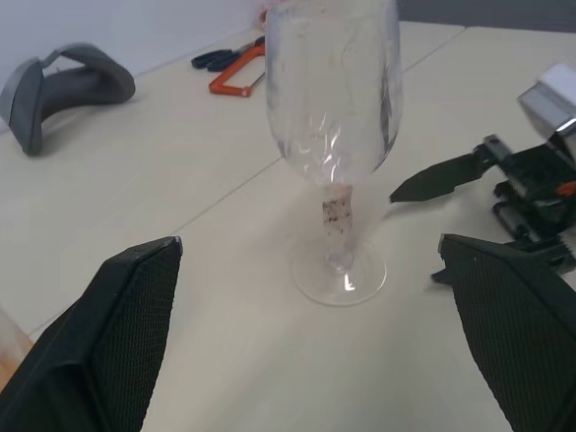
How much farther away does the surface at (x=333, y=73) sit than the surface at (x=470, y=246)? Roughly is fine. Say it as you would aloud.
eight centimetres
How much farther away does the surface at (x=193, y=200) sit than the surface at (x=254, y=266)? Roughly is fine. Say it as you would aloud.
six centimetres
Report the point-to-point distance between the surface at (x=333, y=73) and the surface at (x=193, y=200). Roughly is fine. Say it as you would aloud.
twenty-one centimetres
Work out whether the surface at (x=380, y=200) or the surface at (x=34, y=132) is the more distant one.
the surface at (x=34, y=132)
How far is the surface at (x=203, y=229) from me, looking through this camera? Roughly is fine. Say it as you would aloud.
thirty-one centimetres
The surface at (x=34, y=132) is how far from the surface at (x=254, y=266)? Roughly is fine. Say it as you would aloud.
thirty-three centimetres
